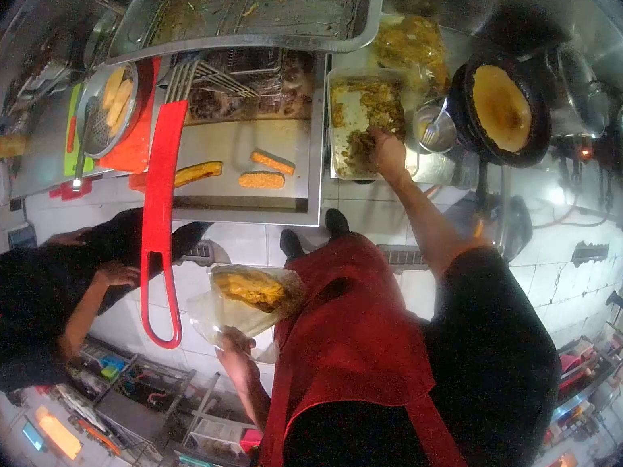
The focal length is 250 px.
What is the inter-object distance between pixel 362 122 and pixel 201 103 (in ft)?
1.439

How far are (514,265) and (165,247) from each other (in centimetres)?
209.7

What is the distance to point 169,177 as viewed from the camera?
0.584ft

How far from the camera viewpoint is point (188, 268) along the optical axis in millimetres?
1454

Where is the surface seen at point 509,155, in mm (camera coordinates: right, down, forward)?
(528, -209, 483)

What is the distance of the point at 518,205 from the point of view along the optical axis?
837 millimetres

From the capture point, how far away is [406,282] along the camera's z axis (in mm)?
1410

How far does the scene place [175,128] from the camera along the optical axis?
176 mm

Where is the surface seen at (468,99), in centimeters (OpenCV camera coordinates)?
(38.8, -33.4, 46.0)

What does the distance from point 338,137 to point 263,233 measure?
889 mm

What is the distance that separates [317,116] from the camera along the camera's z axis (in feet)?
1.409

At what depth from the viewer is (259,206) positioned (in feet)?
1.817

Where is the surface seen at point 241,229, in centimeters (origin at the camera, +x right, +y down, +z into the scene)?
(-42.5, -2.4, 146.6)

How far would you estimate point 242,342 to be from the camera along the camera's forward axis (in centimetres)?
43.5

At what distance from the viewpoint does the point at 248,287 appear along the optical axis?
49.7cm
